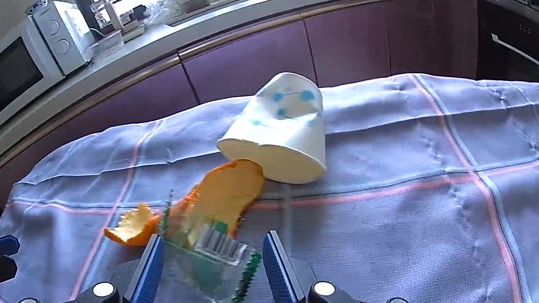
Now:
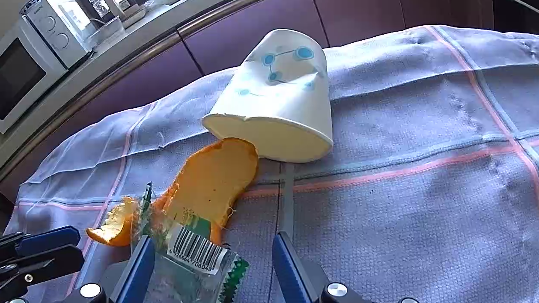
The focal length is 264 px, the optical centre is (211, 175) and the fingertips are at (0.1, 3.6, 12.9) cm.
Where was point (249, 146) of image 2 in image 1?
[258, 167]
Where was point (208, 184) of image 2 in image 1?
[221, 196]
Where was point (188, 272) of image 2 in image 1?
[212, 264]
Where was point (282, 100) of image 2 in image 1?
[289, 132]
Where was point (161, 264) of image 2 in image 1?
[187, 258]
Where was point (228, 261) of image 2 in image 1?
[247, 254]
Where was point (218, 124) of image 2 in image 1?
[233, 147]
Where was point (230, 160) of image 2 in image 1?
[241, 178]
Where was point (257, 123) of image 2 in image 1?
[267, 149]
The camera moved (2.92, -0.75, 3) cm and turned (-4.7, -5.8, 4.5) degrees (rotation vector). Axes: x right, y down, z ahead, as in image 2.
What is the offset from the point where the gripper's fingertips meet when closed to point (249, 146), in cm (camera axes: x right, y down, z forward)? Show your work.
In image 1: (258, 167)
Lens distortion: small
Corrected for the turn = (258, 167) rotated by (4.7, 5.8, -4.5) degrees = (285, 140)
Parallax in x = 285 - 249 = 36 px
Pixels from centre = 285 - 211 = 74 px
Depth = (focal length · move right - pixels from centre · move ahead) / parallax = (264 · 2.92 - 74 · 3) / 36 = (770.88 - 222) / 36 = 548.88 / 36 = 15.2 cm
Right of the camera = (x - centre x) · depth / focal length = (249 - 211) · 15.2 / 264 = 2.2 cm
Down from the camera = (y - centre y) · depth / focal length = (146 - 175) · 15.2 / 264 = -1.7 cm
Offset = (right, down, depth) - fingertips = (2.2, -1.7, 15.2) - (0.1, 3.6, 12.9) = (2.1, -5.3, 2.3) cm
Between the fingers? no
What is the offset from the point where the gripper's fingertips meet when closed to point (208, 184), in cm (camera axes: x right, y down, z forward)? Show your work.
In image 1: (221, 196)
Lens distortion: small
Corrected for the turn = (221, 196) rotated by (4.7, 5.8, -4.5) degrees = (249, 172)
Parallax in x = 249 - 208 = 41 px
Pixels from centre = 249 - 211 = 38 px
Depth = (focal length · move right - pixels from centre · move ahead) / parallax = (264 · 2.92 - 38 · 3) / 41 = (770.88 - 114) / 41 = 656.88 / 41 = 16.0 cm
Right of the camera = (x - centre x) · depth / focal length = (208 - 211) · 16.0 / 264 = -0.2 cm
Down from the camera = (y - centre y) · depth / focal length = (184 - 175) · 16.0 / 264 = 0.5 cm
Offset = (right, down, depth) - fingertips = (-0.2, 0.5, 16.0) - (0.1, 3.6, 12.9) = (-0.3, -3.1, 3.1) cm
Between the fingers? no
